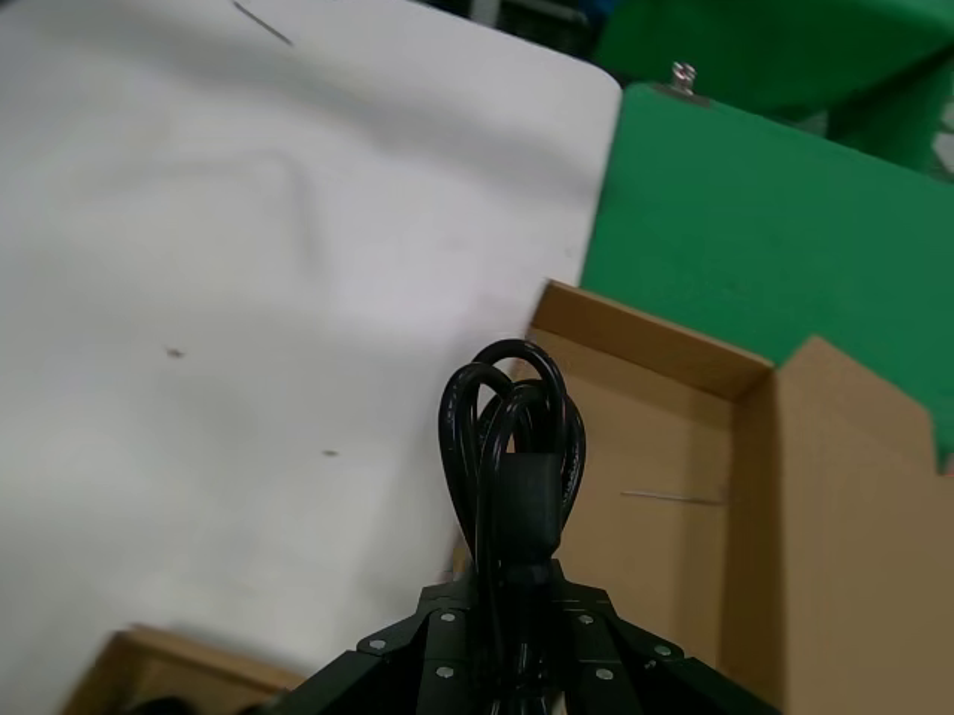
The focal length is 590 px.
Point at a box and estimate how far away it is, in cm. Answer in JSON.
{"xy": [143, 663], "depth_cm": 29.1}
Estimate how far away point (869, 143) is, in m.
1.194
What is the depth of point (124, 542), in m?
0.324
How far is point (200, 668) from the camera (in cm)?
28.6
